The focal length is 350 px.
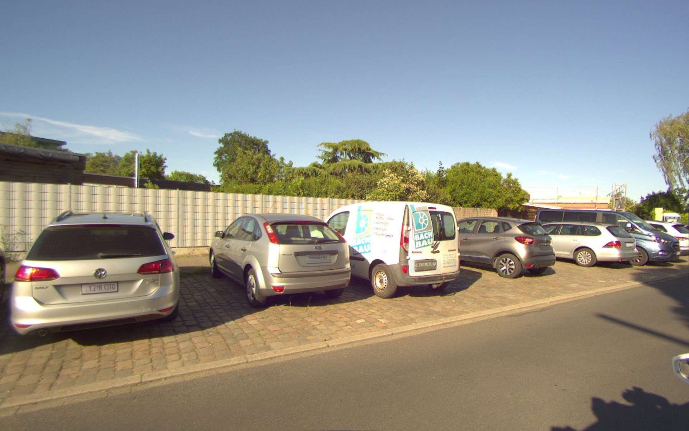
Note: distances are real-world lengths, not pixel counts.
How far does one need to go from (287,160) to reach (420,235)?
52.6ft

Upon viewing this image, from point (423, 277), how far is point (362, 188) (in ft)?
36.1

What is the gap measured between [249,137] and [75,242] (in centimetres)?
7425

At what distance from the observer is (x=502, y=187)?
18831 millimetres

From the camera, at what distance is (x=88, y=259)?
3823 mm

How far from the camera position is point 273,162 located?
70.2 feet

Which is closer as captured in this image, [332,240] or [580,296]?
[332,240]

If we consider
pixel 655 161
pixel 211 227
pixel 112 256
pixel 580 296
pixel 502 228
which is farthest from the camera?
pixel 655 161

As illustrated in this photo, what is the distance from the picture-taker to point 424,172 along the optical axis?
1956 centimetres

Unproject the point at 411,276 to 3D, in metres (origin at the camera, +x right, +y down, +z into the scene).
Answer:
(1.18, 1.03, 6.44)

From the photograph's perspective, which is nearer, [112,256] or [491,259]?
[112,256]

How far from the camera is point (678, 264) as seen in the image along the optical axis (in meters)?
12.7

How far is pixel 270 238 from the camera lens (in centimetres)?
569

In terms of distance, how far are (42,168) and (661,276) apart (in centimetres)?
1869

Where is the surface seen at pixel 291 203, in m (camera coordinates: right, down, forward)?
(-1.92, -0.50, 12.29)

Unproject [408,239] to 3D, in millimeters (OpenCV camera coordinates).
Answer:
(1105, 372, 6393)

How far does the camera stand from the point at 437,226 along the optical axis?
6.71 metres

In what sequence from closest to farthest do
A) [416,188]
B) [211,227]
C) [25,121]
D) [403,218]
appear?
[403,218] → [211,227] → [416,188] → [25,121]

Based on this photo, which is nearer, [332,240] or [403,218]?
[332,240]

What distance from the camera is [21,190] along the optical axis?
8640mm

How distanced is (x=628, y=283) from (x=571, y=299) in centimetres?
325

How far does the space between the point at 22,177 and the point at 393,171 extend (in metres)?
13.2

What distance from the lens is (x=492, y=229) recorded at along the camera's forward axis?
9871 millimetres
